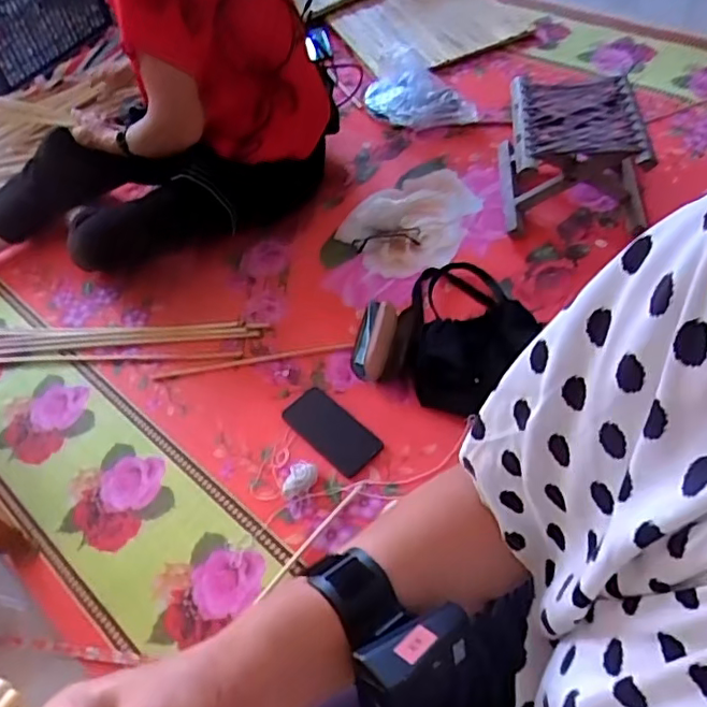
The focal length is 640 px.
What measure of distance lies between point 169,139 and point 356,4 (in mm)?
947

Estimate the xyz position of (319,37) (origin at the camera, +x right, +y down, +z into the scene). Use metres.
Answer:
(-0.073, -0.678, 1.361)

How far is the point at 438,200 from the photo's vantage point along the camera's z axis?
1.275 m

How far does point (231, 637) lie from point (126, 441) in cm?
75.6

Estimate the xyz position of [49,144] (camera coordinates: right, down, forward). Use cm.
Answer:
(-58.0, -39.9, 121.3)

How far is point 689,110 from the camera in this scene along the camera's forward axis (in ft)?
4.368

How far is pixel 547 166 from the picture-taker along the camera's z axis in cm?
115.0

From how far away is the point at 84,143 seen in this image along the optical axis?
1.199 metres

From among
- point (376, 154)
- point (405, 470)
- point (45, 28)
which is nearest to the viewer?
point (405, 470)

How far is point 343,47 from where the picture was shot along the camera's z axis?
1.399 meters

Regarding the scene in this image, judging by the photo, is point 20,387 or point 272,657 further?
point 20,387

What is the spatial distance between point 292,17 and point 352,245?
39.8 cm

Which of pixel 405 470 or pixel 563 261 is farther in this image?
pixel 563 261

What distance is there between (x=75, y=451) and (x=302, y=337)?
0.412 meters

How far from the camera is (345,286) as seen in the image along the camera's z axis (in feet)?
3.888

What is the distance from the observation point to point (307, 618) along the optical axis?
1.117 ft

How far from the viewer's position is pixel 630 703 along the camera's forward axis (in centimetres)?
26.4

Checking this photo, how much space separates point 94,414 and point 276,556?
409 mm

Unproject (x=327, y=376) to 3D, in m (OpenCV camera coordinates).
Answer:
(-0.043, 0.038, 1.041)

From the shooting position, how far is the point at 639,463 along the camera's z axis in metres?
0.257

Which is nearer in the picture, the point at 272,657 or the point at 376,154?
the point at 272,657

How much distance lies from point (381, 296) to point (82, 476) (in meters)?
0.595

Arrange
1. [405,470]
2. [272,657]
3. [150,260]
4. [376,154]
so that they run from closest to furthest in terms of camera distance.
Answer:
[272,657] < [405,470] < [150,260] < [376,154]
